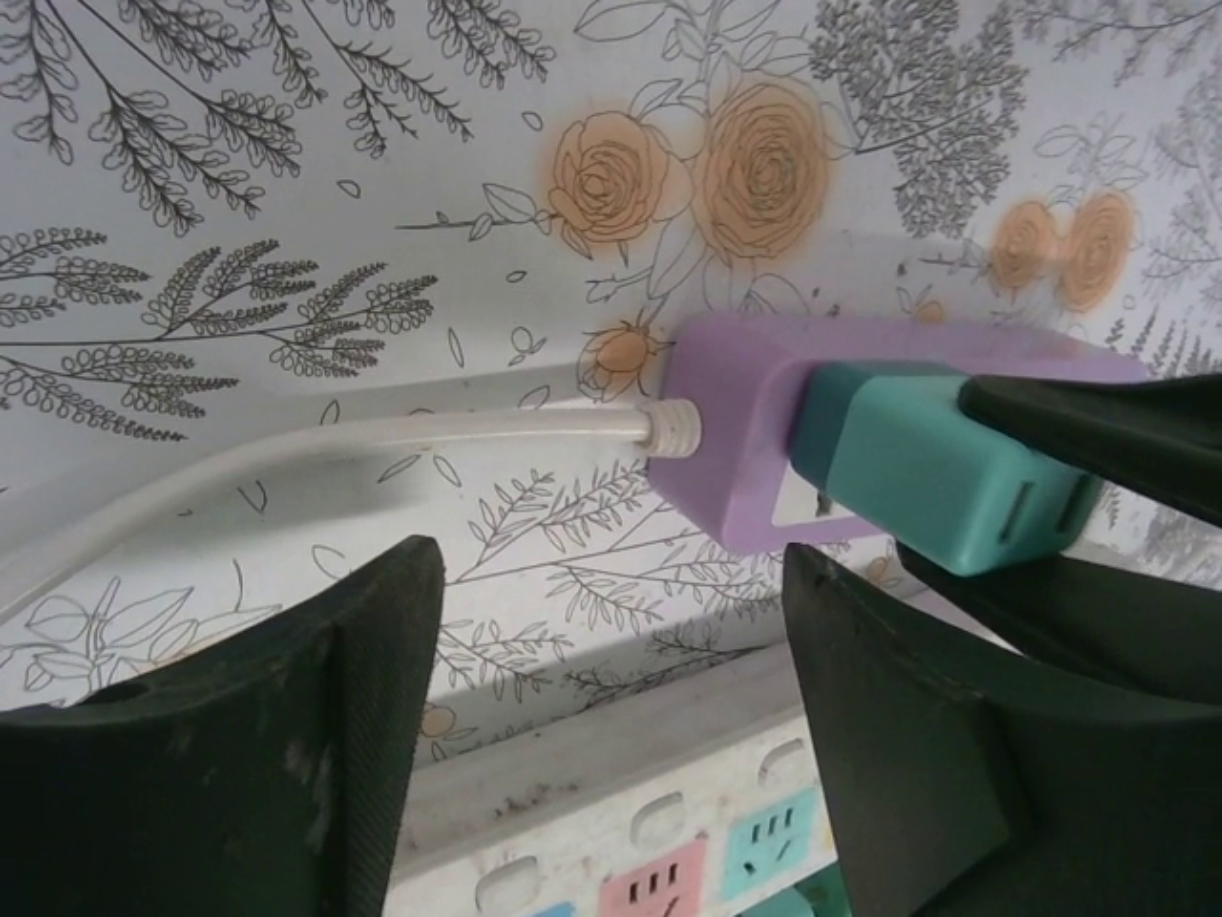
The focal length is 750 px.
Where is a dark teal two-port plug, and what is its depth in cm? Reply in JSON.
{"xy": [884, 440], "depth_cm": 13.8}
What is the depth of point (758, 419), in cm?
15.8
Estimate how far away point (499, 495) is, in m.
0.171
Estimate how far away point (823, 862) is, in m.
0.247
